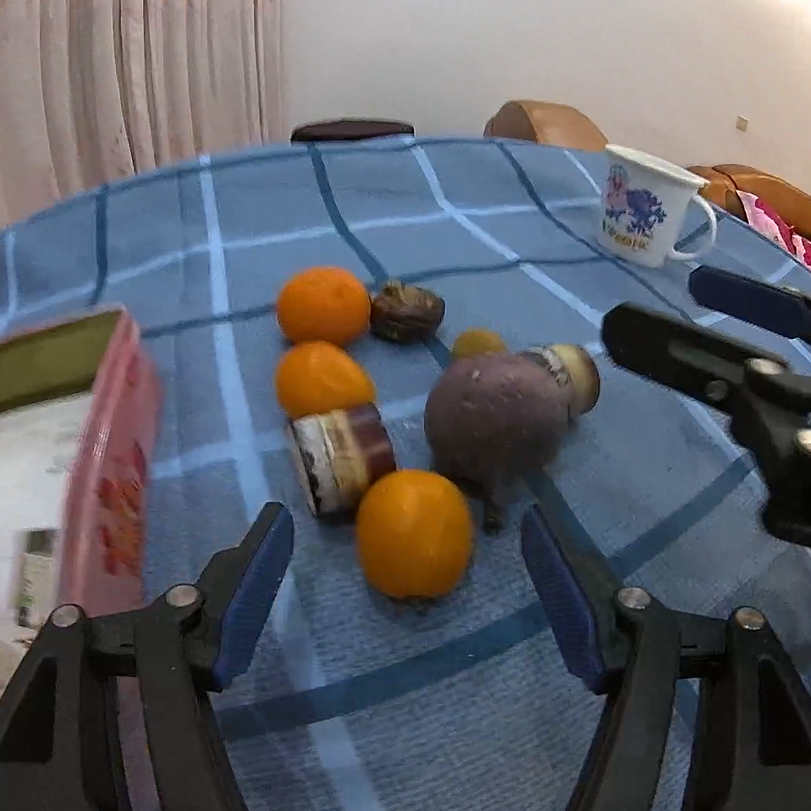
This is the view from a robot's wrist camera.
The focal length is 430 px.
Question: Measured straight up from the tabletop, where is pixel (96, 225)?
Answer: Around 32 millimetres.

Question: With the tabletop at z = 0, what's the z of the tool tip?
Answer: Around 18 millimetres.

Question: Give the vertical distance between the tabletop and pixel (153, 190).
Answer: Around 44 millimetres.

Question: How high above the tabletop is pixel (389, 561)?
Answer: Around 24 millimetres.

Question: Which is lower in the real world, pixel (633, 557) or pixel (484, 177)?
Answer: Pixel (633, 557).

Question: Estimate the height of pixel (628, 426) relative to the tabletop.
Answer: Around 0 millimetres.

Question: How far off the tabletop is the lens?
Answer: Around 134 millimetres.

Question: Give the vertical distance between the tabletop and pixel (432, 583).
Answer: Around 19 millimetres.

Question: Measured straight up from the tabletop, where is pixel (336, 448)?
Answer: Around 30 millimetres.

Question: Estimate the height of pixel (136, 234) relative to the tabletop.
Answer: Around 17 millimetres.

